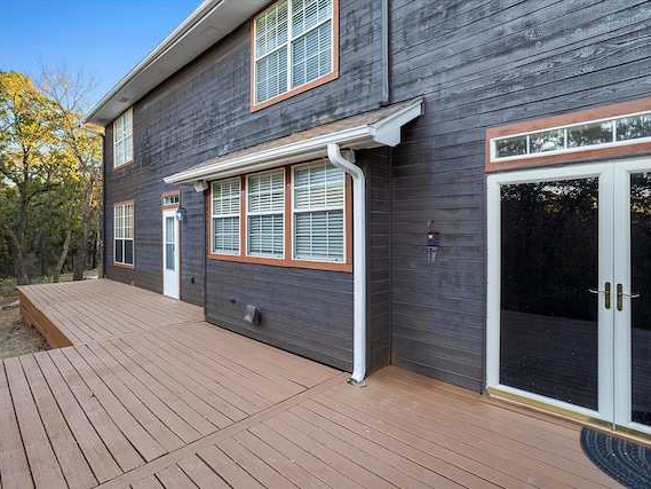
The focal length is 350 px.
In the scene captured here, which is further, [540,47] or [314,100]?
[314,100]

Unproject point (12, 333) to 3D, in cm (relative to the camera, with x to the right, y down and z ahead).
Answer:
(-717, 204, 802)

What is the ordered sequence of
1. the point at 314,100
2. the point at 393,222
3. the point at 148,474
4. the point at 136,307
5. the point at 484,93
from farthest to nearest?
the point at 136,307
the point at 314,100
the point at 393,222
the point at 484,93
the point at 148,474

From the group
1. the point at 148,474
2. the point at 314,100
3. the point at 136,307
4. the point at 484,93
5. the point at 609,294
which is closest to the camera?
the point at 148,474

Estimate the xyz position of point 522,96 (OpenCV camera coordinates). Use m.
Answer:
(1.56, -1.17, 2.80)

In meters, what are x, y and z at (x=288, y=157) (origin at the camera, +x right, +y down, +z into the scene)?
(-0.38, -0.90, 3.64)

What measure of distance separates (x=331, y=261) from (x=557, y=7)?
9.14 ft

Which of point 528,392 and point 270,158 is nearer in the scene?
point 528,392

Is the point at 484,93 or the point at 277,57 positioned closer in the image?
the point at 484,93

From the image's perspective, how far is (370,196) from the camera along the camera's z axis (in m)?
3.40

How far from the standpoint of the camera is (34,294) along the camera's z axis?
818cm

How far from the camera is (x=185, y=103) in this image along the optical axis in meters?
7.19

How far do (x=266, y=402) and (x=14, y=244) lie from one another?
1680cm

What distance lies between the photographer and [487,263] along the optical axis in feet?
9.75

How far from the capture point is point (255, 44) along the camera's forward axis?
5.26 meters

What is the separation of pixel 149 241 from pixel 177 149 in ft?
8.31

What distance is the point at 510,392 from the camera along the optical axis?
2850 mm

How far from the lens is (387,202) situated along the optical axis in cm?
362

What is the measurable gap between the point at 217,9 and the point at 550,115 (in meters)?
4.80

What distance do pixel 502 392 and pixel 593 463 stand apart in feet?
2.65

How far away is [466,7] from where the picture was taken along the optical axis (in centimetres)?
308

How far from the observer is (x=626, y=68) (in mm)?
2356

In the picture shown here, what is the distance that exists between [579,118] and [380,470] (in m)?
2.72
